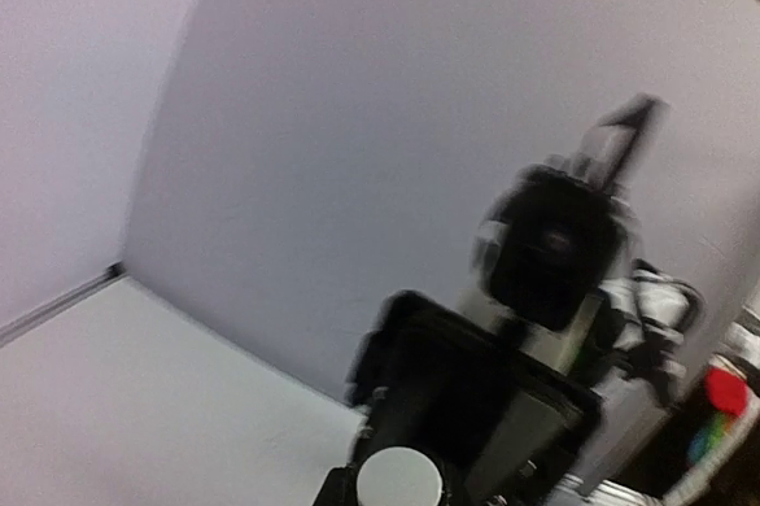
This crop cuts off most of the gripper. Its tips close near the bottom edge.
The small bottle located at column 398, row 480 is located 1.6 cm from the end effector's fingertips.
